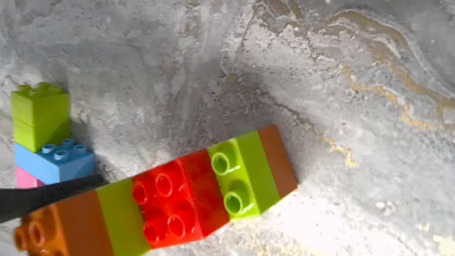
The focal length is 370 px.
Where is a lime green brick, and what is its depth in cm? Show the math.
Position in the image: (239, 165)
Edge pixels: (220, 185), (270, 168)
Size in pixels = sqrt((270 - 220)^2 + (185 - 168)^2) = 53 px
Actual size ≈ 2.3 cm
Distance from the camera = focal length * actual size / size in pixels = 370 * 2.3 / 53 = 16.1 cm
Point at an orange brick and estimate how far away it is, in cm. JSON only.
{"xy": [61, 235], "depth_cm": 13.8}
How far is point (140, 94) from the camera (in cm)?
24.0
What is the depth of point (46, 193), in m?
0.174
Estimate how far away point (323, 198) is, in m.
0.174
